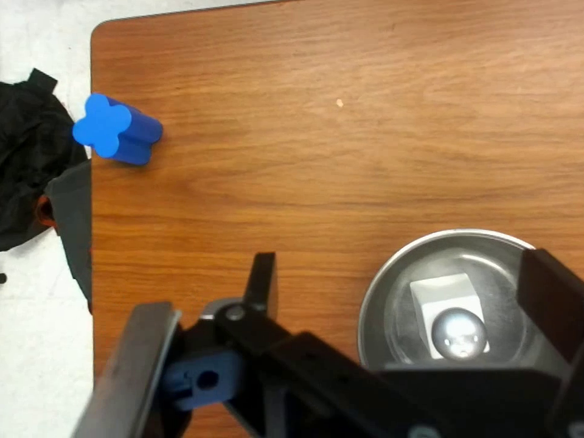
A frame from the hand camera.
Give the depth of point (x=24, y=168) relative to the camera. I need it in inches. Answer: 46.2
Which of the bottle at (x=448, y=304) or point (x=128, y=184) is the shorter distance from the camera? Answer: bottle at (x=448, y=304)
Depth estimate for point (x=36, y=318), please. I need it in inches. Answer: 48.1
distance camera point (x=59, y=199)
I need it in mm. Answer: 1089
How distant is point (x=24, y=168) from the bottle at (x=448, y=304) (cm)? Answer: 121.1
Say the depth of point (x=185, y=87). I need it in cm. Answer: 32.9
